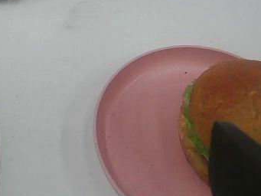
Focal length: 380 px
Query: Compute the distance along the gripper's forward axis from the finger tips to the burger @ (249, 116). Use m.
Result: 0.151 m more.
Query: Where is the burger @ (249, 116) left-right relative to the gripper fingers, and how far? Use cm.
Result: 11.3 cm right or so.
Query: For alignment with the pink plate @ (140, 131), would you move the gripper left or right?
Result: Going by the photo, right.
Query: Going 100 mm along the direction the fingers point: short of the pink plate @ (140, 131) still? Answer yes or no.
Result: yes
